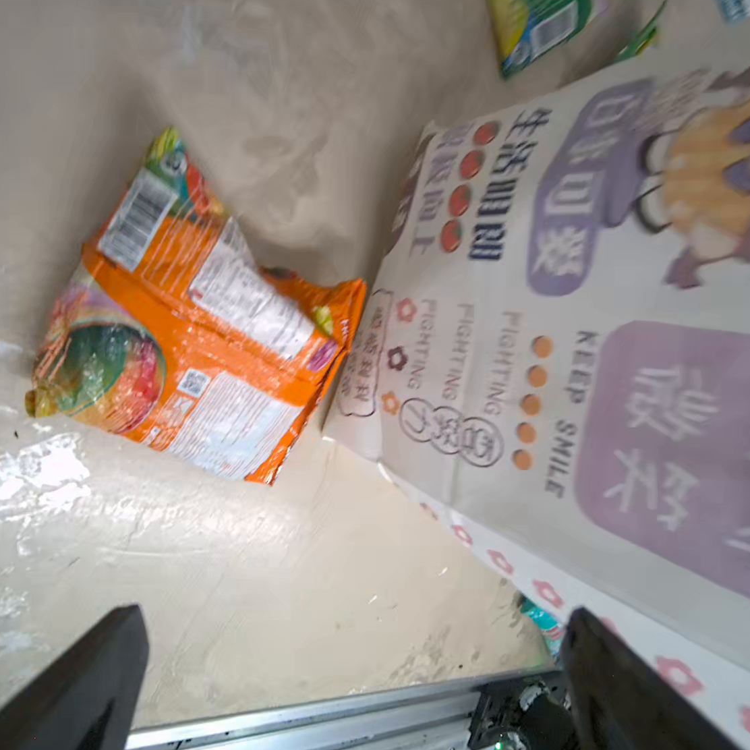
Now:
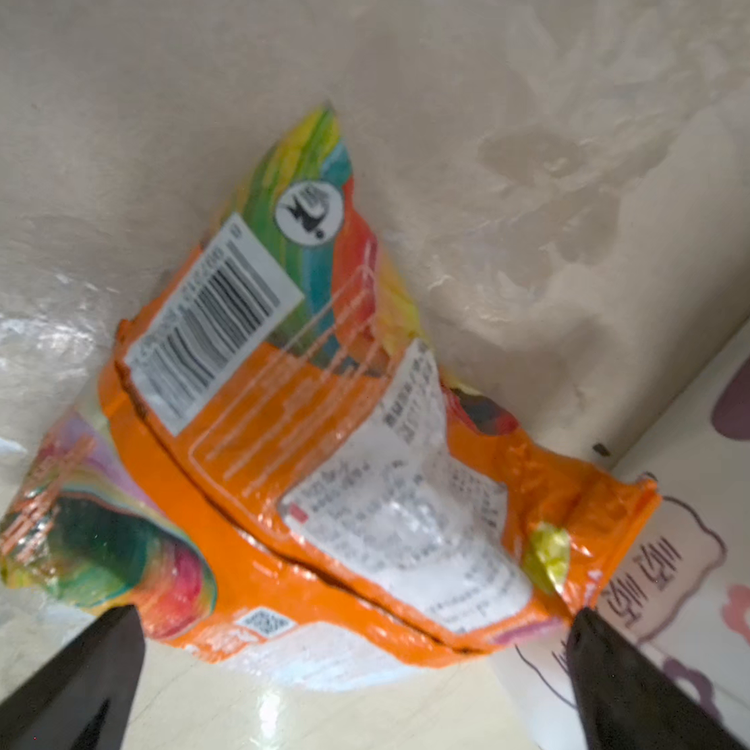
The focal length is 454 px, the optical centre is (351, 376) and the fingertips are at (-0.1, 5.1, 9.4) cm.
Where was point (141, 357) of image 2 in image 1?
[107, 241]
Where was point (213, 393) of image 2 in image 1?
[148, 245]
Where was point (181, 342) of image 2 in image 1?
[128, 226]
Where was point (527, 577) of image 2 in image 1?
[311, 321]
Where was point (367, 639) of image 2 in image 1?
[248, 382]
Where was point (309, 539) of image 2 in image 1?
[205, 307]
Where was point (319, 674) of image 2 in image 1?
[231, 433]
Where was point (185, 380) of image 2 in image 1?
[134, 243]
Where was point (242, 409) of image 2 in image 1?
[163, 248]
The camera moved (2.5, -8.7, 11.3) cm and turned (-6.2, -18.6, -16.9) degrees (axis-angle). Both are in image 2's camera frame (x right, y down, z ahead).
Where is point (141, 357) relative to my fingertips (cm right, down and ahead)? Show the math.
Match in image 1: (107, 241)
Lens distortion: small, but non-square pixels can throw off triangulation
Depth ~ 8.5 cm
Right of the camera = (x - centre x) * depth / focal length = (141 - 351) * 8.5 / 454 = -3.9 cm
Down from the camera = (y - centre y) * depth / focal length = (357 - 376) * 8.5 / 454 = -0.4 cm
From the fingertips = (right, down, depth) - fingertips = (-3.9, -0.4, 8.5) - (-0.1, 5.1, 9.4) = (-3.8, -5.5, -0.9) cm
Between the fingers? no
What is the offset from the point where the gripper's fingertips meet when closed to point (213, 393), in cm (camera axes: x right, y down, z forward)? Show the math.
Match in image 1: (148, 245)
Lens distortion: small, but non-square pixels can throw off triangulation
Depth ~ 8.2 cm
Right of the camera = (x - centre x) * depth / focal length = (213 - 351) * 8.2 / 454 = -2.5 cm
Down from the camera = (y - centre y) * depth / focal length = (393 - 376) * 8.2 / 454 = 0.3 cm
From the fingertips = (right, down, depth) - fingertips = (-2.5, 0.3, 8.2) - (-0.1, 5.1, 9.4) = (-2.4, -4.8, -1.2) cm
Between the fingers? no
